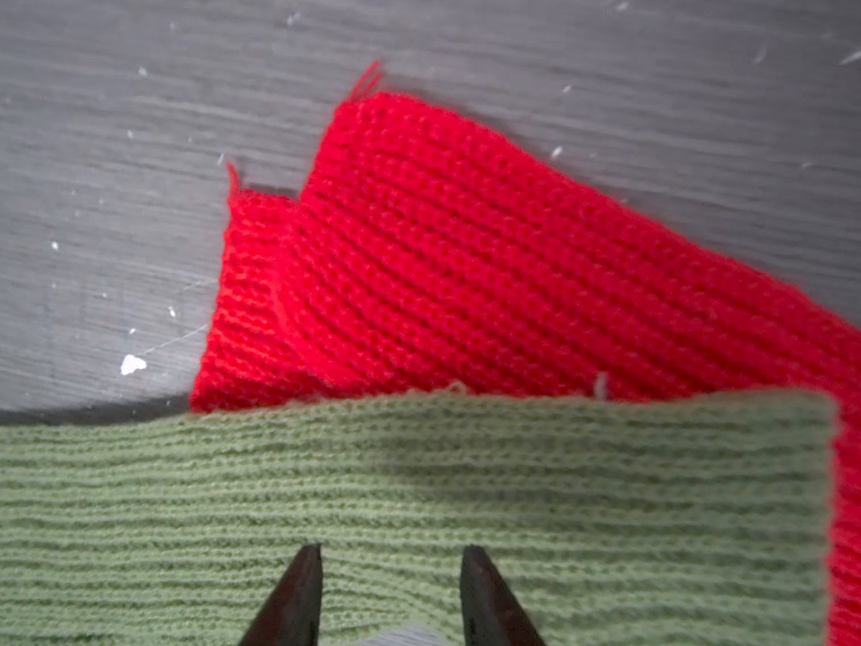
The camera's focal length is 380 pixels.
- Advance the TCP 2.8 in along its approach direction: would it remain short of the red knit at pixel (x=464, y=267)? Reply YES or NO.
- NO
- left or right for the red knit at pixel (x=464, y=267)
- right
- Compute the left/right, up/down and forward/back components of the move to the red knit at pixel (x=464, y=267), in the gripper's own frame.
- 0.7 in right / 2.1 in up / 2.3 in forward
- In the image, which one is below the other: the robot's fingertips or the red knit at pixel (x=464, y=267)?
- the robot's fingertips
